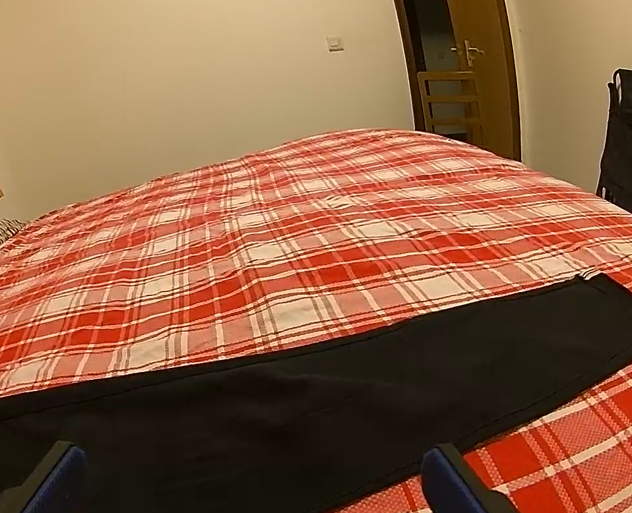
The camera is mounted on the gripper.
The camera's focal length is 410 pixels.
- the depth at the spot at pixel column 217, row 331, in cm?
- 41.1 cm from the camera.
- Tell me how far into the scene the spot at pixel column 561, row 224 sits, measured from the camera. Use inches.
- About 21.9 in.
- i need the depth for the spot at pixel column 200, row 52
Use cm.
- Estimated at 182.8 cm.
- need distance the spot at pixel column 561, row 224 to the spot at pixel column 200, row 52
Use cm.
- I'd say 185.9 cm.
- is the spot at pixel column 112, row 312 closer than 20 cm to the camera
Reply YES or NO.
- NO
